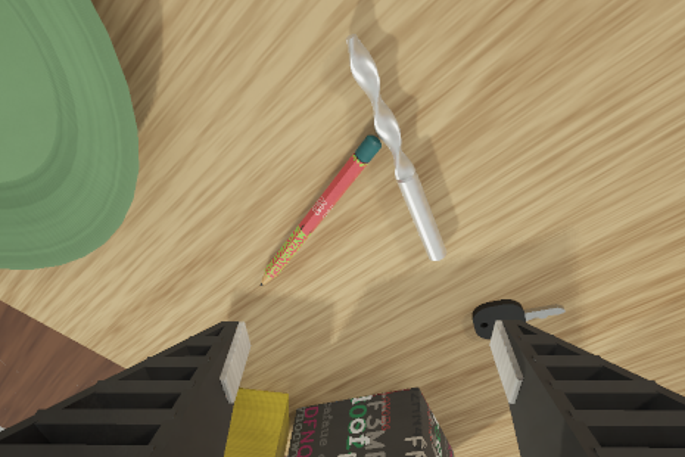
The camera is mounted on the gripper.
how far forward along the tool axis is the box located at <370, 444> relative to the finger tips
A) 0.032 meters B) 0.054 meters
B)
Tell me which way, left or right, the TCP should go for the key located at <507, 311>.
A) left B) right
B)
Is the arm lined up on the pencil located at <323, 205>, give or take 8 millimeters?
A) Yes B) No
B)
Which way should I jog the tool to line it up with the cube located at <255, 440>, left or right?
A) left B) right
A)
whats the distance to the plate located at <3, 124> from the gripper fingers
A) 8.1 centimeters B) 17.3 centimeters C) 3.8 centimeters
B)
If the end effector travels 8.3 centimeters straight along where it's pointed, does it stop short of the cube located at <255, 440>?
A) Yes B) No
B)
